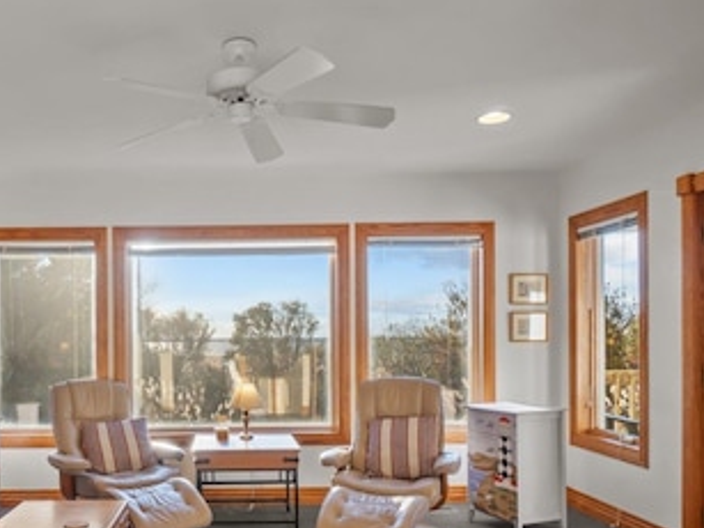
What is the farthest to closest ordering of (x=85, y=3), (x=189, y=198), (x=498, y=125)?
(x=189, y=198) → (x=498, y=125) → (x=85, y=3)

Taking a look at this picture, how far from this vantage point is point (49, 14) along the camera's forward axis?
260 cm

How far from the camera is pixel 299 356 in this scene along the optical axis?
5.41 m

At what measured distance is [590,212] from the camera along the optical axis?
210 inches

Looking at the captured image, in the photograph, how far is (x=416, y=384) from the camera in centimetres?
460

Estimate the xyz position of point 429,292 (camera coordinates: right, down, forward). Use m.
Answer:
(0.58, 0.25, 5.63)

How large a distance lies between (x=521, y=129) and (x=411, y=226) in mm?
1239

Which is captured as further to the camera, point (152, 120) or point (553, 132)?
point (553, 132)

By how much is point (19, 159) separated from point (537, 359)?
418 cm

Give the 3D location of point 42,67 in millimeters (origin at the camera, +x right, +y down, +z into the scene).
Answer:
(-1452, -920, 3074)

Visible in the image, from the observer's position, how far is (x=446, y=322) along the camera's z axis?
5.63 meters

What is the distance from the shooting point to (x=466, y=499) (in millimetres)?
5329

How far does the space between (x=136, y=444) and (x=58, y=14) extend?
261cm

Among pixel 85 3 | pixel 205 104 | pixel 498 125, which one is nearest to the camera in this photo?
pixel 85 3

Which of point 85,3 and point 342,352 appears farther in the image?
point 342,352

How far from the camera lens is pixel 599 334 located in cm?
531

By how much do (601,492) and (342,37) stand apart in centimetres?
363

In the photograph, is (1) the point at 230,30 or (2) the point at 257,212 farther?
(2) the point at 257,212

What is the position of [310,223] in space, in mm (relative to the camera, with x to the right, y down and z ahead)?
(-354, -300, 5435)

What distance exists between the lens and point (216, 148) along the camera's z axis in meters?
4.51

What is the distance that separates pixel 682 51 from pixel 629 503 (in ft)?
9.07

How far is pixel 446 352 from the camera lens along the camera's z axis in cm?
560

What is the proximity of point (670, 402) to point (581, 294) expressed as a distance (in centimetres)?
123
